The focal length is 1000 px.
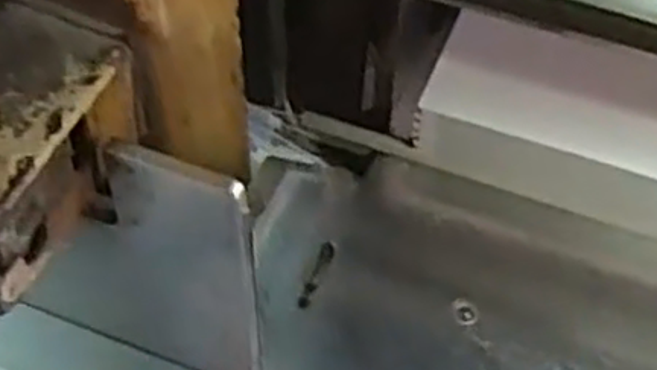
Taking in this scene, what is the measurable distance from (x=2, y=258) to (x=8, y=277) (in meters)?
0.011

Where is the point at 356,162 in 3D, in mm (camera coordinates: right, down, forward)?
(17, -14, 625)

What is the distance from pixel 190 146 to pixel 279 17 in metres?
0.140

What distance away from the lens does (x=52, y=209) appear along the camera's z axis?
15.45 inches

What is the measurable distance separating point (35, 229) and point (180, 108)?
0.093 metres

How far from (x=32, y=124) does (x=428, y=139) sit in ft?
0.886

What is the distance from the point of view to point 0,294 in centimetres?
37.9

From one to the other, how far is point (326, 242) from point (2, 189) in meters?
0.240

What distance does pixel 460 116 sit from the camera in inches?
22.55

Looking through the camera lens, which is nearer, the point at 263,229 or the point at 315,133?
the point at 263,229

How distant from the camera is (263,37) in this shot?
0.576 meters

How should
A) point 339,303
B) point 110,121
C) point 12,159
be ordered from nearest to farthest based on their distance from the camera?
point 12,159
point 110,121
point 339,303

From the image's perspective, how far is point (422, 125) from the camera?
584 millimetres

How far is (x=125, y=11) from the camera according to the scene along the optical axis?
1.293 feet

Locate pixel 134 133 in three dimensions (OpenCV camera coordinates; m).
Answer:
(-0.083, -0.022, 0.429)

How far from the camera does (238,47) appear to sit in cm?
47.6

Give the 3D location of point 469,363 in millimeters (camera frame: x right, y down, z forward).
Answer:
(74, 93, 533)

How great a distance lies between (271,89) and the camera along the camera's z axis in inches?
24.01

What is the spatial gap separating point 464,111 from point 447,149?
25mm

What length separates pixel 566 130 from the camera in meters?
0.578

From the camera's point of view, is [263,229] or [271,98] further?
[271,98]

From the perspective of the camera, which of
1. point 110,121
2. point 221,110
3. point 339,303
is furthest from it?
point 339,303

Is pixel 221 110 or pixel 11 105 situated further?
pixel 221 110
